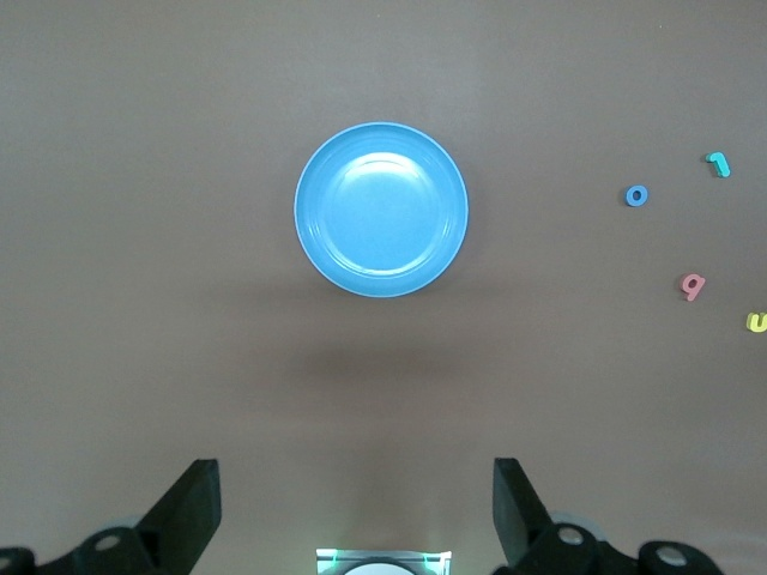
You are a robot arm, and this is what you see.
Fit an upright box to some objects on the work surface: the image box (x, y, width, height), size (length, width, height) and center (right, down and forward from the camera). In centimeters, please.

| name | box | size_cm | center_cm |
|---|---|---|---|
| blue plate | [295, 122, 174, 175] | [19.3, 19.2, 1.9] | [-0.3, -8.8, 54.3] |

